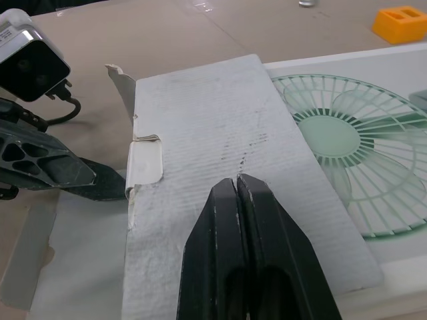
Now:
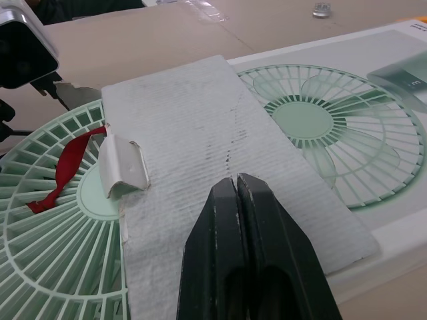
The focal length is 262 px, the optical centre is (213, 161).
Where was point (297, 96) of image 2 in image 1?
moved
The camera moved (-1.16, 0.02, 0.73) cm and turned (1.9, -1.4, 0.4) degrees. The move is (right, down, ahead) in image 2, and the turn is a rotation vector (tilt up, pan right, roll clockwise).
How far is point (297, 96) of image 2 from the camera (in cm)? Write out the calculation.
In image 1: it moved, so can't triangulate
Depth by eye ≈ 14.2 cm
